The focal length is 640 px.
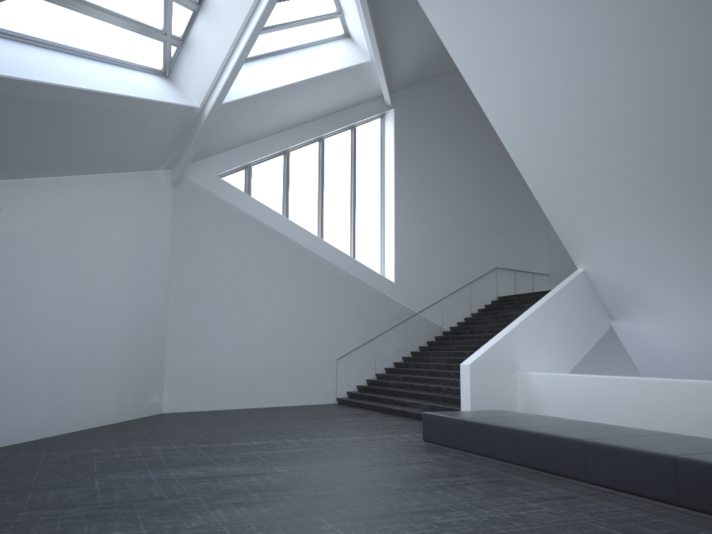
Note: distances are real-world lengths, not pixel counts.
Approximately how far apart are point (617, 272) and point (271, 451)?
10.3m

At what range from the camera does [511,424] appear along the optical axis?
8287 millimetres

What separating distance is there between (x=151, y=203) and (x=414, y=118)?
10.4 metres

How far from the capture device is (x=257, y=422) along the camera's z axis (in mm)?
13555

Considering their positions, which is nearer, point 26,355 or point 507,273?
point 26,355

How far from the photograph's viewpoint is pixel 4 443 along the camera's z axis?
9.93 metres

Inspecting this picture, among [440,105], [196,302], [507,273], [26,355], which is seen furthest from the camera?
[507,273]

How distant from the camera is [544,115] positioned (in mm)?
12794

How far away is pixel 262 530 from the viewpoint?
537cm

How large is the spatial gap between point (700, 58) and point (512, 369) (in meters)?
7.18

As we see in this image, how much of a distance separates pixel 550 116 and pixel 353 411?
27.8 feet

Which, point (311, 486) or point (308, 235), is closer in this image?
point (311, 486)

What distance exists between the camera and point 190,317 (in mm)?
16082

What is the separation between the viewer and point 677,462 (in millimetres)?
5757

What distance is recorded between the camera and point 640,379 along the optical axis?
1086cm

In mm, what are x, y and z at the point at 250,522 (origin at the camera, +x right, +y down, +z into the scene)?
(-917, 2230, 5597)

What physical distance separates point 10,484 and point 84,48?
765 centimetres

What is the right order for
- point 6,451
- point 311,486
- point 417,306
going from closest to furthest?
point 311,486 < point 6,451 < point 417,306

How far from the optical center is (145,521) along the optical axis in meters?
5.62

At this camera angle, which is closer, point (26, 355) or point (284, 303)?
point (26, 355)

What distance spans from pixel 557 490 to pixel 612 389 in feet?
16.4

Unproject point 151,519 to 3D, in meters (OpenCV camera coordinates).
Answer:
(-1.82, 2.24, 5.69)

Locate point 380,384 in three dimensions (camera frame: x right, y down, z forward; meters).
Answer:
(0.70, 3.40, 18.63)
